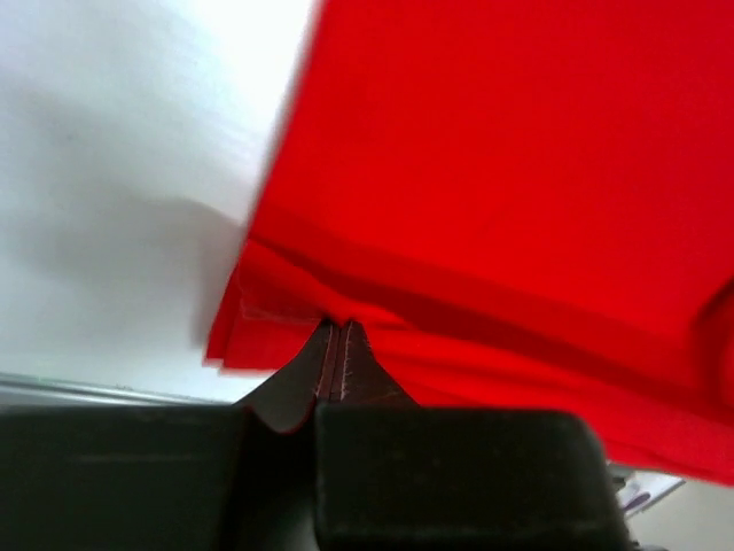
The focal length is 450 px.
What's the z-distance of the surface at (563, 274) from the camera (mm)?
It's about 232 millimetres away.

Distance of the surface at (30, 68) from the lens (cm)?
Its depth is about 12.9 centimetres.

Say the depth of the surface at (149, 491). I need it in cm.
Somewhere near 3.1 centimetres.

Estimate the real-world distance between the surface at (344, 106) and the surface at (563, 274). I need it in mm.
That's roughly 144 millimetres.

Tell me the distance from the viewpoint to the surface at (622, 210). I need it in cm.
The depth is 21.7 centimetres.

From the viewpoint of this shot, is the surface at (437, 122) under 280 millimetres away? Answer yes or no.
Yes.

